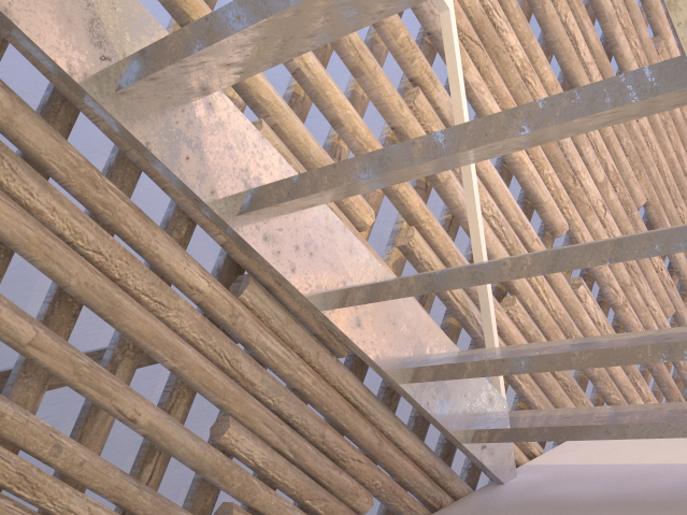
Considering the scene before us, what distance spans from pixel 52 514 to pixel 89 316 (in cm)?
201

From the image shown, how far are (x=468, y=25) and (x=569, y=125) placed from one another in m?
0.69

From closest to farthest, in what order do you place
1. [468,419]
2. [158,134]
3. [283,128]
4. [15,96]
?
[15,96], [158,134], [283,128], [468,419]

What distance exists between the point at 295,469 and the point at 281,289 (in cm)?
20

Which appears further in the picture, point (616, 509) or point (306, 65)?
point (306, 65)

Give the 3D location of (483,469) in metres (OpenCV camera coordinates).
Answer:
(0.20, 0.29, 1.31)

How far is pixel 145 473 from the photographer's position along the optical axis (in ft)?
3.23

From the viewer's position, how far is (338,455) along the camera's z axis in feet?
3.69

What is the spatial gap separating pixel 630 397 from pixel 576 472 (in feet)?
1.61

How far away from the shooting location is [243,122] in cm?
106

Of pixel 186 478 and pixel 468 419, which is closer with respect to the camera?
pixel 468 419

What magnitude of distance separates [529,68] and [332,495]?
763 mm

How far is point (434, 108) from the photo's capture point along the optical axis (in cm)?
139

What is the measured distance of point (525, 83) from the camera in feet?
5.14

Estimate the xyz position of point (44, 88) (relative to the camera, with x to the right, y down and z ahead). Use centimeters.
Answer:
(-80, -41, 286)

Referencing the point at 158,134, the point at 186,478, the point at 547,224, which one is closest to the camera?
the point at 158,134

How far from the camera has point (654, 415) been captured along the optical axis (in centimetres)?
112

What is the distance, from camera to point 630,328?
1783 millimetres

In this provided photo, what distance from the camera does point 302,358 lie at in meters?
1.12

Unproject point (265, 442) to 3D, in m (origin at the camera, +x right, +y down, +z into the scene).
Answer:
(-0.10, 0.20, 1.06)

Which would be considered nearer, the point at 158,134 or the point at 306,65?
the point at 158,134

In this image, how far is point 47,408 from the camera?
8.72 feet

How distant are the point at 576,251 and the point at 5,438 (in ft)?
1.81
